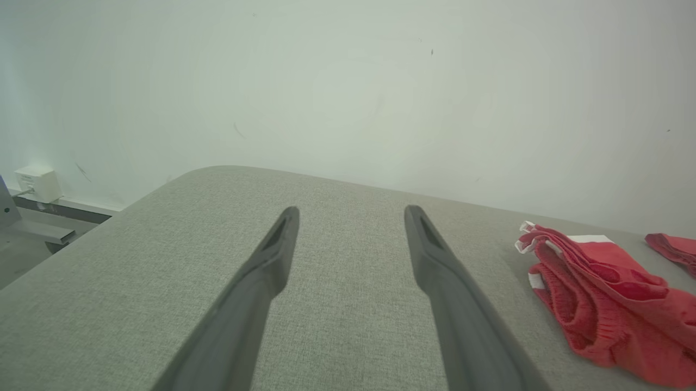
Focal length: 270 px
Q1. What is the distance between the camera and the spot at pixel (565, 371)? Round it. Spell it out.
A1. twenty-one centimetres

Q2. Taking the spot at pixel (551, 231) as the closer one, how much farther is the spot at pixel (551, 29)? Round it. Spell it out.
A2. twenty-one centimetres

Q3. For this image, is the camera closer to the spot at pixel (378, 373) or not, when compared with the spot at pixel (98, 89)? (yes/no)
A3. yes

